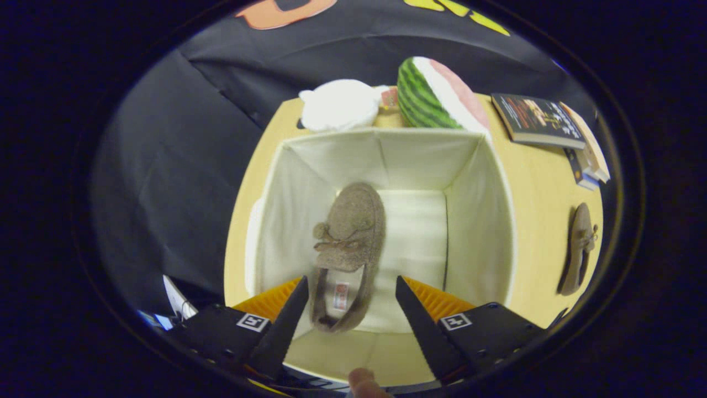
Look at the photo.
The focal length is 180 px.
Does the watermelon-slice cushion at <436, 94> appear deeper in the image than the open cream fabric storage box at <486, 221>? Yes
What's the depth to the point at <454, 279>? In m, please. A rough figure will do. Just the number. 0.18
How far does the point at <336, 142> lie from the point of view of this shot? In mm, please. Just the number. 155
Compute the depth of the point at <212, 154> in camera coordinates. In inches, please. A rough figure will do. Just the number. 21
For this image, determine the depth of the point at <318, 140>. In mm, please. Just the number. 152
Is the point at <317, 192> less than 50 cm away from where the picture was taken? Yes
